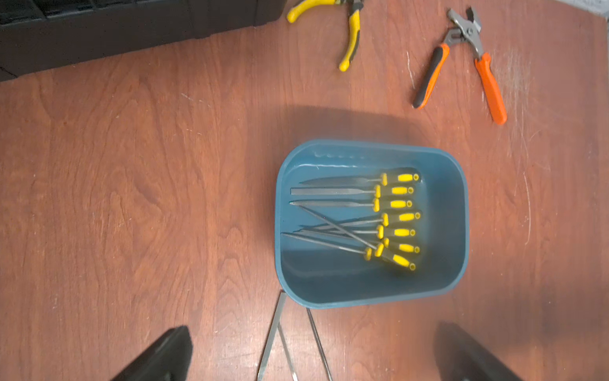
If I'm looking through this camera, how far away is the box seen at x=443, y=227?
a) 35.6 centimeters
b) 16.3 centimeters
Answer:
a) 35.6 centimeters
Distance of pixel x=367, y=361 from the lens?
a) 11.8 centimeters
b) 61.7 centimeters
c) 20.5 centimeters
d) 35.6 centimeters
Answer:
d) 35.6 centimeters
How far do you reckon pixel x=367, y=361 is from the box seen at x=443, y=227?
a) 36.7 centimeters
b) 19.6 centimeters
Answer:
b) 19.6 centimeters
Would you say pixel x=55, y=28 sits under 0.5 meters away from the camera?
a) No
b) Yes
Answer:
b) Yes
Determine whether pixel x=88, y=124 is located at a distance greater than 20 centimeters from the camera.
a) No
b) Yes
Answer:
b) Yes
